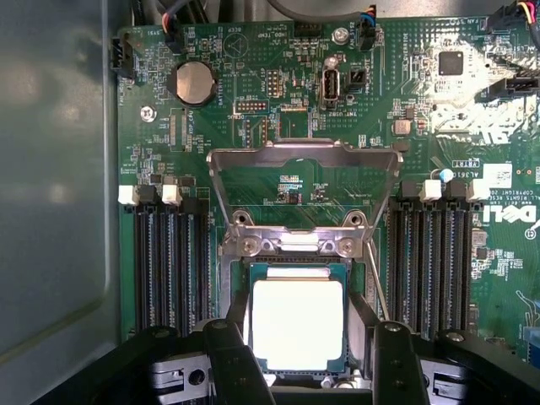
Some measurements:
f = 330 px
(1) Printing this photo line by line beginning at the top, would the coin battery seen at (191, 83) start printing earlier than the thin metal lever?
Options: yes | no
Solution: yes
(2) A vertical partition drawn in the image halfway between the coin battery seen at (191, 83) and the pale square cpu splits the picture in two. Which part holds the pale square cpu: left or right?
Options: left | right
Solution: right
(3) In a mirror-image copy of this photo, is the coin battery seen at (191, 83) to the left or right of the pale square cpu?
Options: right | left
Solution: right
(4) Suppose a robot must pull the thin metal lever, not push it, so it lines up with the image centre. Which side of the thin metal lever should the gripper hold, left or right?
Options: left | right
Solution: left
(5) Pulling the thin metal lever toward the side edge of the photo it's farthest from: left or right?
Options: right | left
Solution: left
